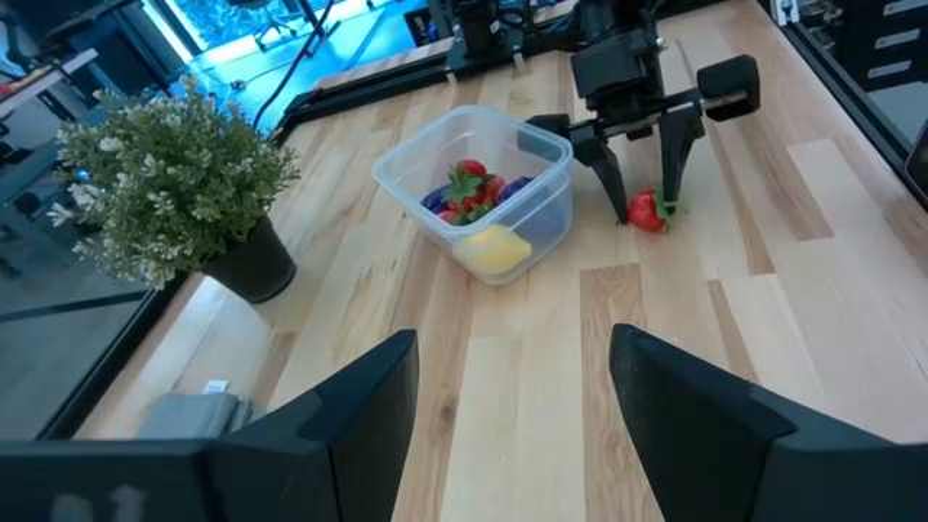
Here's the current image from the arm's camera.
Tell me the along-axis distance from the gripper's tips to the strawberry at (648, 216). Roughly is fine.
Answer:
Close to 11 inches.
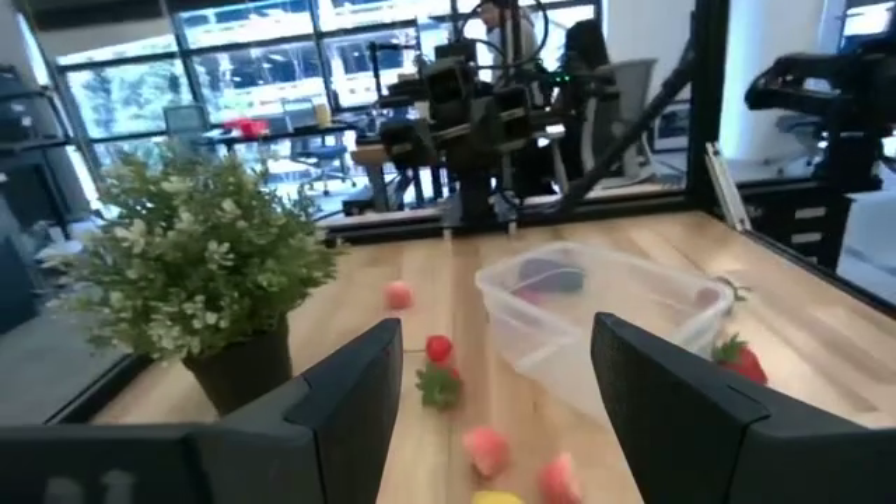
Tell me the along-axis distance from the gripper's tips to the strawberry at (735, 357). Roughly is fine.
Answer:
Close to 8 inches.
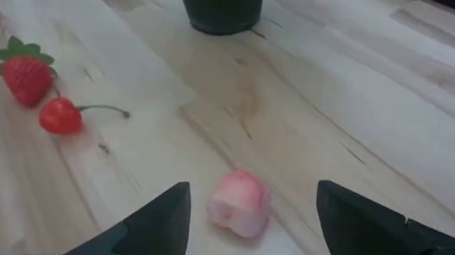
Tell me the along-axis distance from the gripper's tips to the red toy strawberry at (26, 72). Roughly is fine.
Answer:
Close to 5 inches.
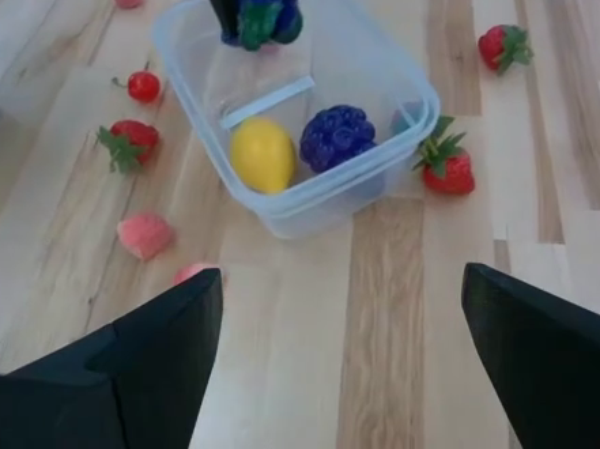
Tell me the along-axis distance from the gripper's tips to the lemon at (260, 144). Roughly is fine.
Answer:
Close to 7 inches.
